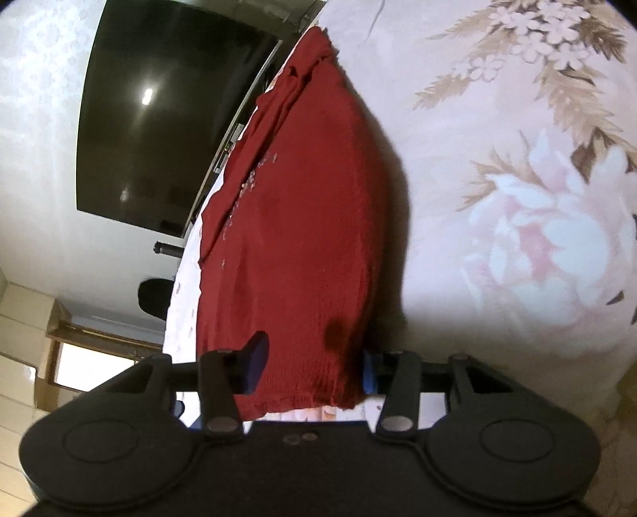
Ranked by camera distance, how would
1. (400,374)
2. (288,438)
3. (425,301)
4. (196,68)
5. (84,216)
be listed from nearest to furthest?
(288,438) < (400,374) < (425,301) < (196,68) < (84,216)

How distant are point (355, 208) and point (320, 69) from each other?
0.24 metres

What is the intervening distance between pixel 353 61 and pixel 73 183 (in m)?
1.98

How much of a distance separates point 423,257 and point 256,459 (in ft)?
0.38

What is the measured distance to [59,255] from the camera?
1891 millimetres

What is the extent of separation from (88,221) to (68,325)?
80.96 inches

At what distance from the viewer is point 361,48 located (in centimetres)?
22.9

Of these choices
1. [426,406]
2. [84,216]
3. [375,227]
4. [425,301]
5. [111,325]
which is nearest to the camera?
[426,406]

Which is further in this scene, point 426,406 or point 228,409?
point 426,406

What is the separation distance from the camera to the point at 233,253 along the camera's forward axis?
1.230 feet

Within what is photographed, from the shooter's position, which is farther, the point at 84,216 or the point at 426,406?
the point at 84,216

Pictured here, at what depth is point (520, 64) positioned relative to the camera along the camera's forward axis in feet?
0.30

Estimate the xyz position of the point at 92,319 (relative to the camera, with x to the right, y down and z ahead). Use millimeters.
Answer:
(-2758, 632, 2926)

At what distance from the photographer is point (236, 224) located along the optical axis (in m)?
0.42

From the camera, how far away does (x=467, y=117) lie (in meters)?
0.12

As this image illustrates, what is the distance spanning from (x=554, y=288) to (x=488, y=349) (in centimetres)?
3.4

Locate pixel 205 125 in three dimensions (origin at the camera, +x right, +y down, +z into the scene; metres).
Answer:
(-0.436, -0.595, 1.060)

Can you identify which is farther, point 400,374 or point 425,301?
point 425,301

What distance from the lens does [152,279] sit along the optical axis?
236.1 centimetres

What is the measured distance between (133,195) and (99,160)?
10.92 inches

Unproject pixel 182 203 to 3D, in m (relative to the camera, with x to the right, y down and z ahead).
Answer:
(-0.663, -0.337, 1.399)

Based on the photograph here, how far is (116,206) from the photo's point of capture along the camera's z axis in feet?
4.32

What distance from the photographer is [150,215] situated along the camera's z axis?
1.42 meters
